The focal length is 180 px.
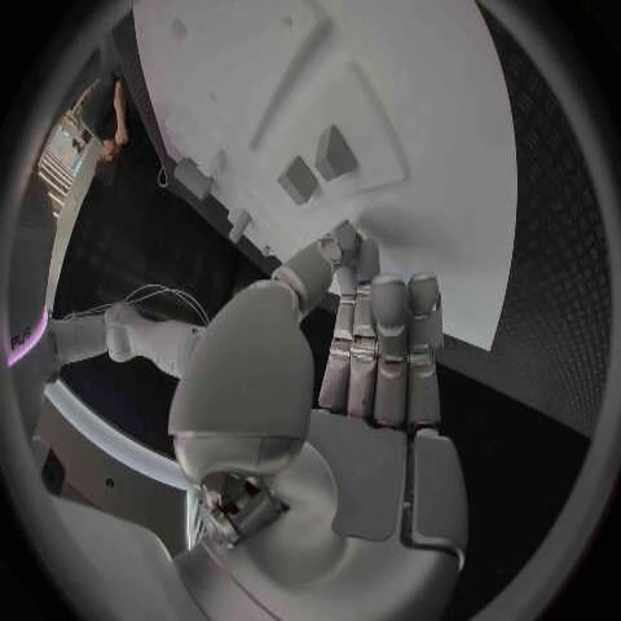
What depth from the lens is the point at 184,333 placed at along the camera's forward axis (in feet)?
1.089

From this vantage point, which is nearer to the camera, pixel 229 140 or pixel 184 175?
pixel 229 140

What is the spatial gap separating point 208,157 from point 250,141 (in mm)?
84

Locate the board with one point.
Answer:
[388,105]

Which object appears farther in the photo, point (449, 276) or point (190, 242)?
point (190, 242)

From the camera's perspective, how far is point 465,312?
120 millimetres

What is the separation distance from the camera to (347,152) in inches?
2.89

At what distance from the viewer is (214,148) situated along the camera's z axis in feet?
0.451

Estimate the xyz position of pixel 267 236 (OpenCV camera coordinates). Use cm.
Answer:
(-7.0, -9.3, 25.9)

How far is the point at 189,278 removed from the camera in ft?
1.914

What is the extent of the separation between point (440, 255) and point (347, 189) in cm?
7.2

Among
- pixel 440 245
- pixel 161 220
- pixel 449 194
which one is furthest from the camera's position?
pixel 161 220

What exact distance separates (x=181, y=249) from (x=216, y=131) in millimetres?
574

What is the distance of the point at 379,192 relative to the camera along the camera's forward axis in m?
0.093

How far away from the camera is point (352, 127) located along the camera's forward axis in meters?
0.063

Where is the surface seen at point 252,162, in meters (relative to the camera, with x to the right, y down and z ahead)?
(-0.055, -0.111, 0.137)

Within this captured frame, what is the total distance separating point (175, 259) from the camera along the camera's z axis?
518mm

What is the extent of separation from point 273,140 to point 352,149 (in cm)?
6.5
